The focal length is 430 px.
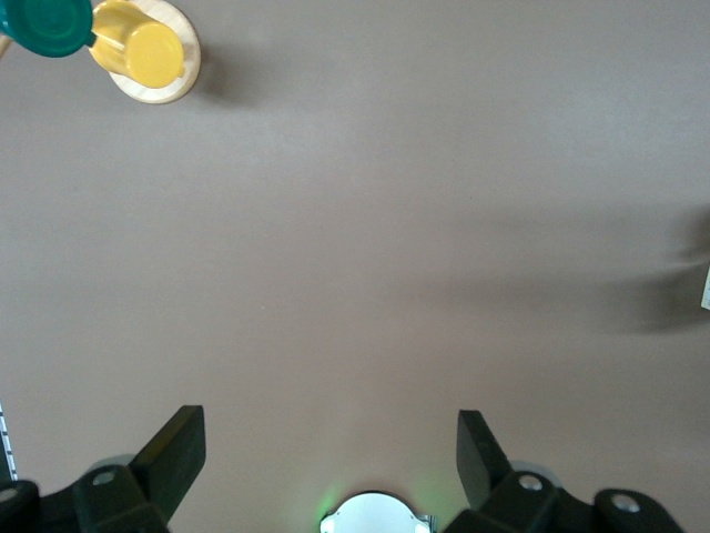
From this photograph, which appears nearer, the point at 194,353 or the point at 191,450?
the point at 191,450

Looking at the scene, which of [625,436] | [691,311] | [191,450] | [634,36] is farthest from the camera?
[625,436]

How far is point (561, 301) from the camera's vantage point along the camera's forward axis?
0.632 meters

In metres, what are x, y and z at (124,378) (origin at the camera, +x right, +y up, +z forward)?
(-0.388, -0.177, 0.710)

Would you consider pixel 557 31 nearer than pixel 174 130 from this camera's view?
Yes

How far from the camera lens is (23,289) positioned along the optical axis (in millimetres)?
681

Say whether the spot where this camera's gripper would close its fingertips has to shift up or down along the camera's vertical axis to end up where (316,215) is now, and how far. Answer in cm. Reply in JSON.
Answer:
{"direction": "up", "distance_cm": 14.2}

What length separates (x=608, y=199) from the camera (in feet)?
1.944

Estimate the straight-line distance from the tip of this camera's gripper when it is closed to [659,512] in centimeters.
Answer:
10.4

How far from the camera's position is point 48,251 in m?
0.664

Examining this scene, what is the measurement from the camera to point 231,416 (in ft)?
2.347

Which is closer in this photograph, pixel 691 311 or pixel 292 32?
pixel 292 32

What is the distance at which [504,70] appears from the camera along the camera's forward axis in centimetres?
56.2

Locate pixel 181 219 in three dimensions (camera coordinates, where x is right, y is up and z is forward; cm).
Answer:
(-26.4, 7.7, 63.9)

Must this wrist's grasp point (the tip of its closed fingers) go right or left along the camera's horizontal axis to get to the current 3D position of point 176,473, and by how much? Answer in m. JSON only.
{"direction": "left", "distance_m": 0.045}

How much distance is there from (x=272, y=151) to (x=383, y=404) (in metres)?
0.426

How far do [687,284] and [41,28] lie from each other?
0.805 metres

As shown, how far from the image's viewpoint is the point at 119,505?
0.091 meters

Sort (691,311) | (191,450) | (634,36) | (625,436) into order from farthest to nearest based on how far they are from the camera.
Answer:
(625,436) → (691,311) → (634,36) → (191,450)

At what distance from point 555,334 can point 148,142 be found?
2.173ft

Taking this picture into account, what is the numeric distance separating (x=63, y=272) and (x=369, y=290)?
0.483 meters

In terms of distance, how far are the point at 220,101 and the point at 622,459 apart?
82.8 cm

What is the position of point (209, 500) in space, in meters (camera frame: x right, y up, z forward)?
(-0.266, -0.407, 0.759)

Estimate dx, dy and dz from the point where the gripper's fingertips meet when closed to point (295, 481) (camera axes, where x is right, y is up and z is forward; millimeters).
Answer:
(-98, -300, 574)

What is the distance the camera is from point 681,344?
63.6 centimetres

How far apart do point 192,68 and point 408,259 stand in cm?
39.8

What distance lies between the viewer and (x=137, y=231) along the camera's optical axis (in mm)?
648
